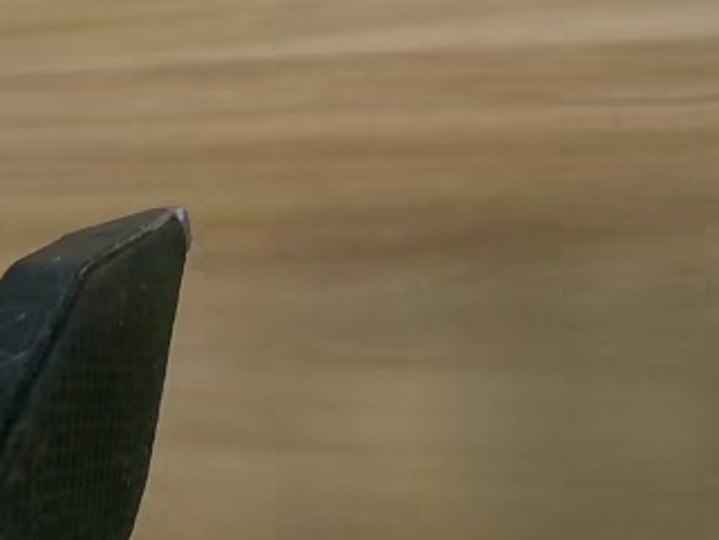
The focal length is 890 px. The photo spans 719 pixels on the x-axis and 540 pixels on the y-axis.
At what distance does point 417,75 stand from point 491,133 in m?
0.024

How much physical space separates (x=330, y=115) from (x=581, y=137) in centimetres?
5.3

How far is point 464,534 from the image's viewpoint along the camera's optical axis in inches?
4.95

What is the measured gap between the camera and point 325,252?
0.166 metres

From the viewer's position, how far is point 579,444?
0.126 metres

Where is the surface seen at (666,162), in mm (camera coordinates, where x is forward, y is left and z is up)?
(159, -56, 20)

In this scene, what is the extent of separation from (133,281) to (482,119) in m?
0.107

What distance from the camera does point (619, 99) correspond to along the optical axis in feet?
0.557

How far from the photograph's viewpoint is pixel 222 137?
191mm

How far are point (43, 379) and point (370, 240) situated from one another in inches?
4.00

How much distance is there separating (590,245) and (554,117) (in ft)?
0.106

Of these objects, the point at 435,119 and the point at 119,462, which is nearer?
the point at 119,462

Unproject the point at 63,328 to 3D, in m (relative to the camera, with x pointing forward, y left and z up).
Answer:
(0.072, 0.023, -0.004)

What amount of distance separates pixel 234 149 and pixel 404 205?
43 mm

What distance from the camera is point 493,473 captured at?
12.9 centimetres

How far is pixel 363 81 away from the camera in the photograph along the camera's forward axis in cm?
18.9

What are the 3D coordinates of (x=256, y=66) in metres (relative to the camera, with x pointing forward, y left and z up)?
(0.200, 0.024, 0.047)

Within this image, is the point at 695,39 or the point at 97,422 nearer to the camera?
the point at 97,422

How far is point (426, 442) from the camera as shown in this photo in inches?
5.30

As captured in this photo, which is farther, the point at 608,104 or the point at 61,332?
the point at 608,104

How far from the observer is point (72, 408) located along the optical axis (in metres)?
0.072
